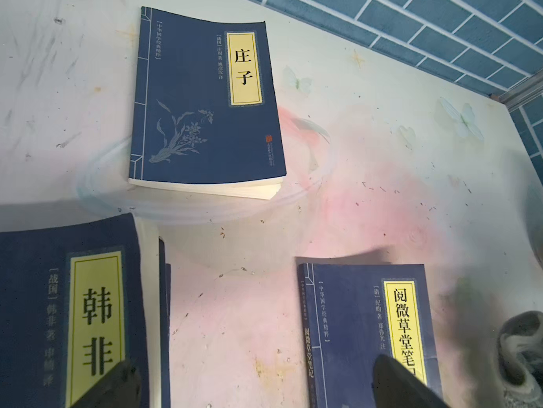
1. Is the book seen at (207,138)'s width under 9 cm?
No.
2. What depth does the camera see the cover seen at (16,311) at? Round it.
About 12 cm.
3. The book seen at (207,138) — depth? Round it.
About 24 cm.
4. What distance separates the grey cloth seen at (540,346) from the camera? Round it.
About 27 cm.
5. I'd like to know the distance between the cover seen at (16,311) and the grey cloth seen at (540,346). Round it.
About 43 cm.
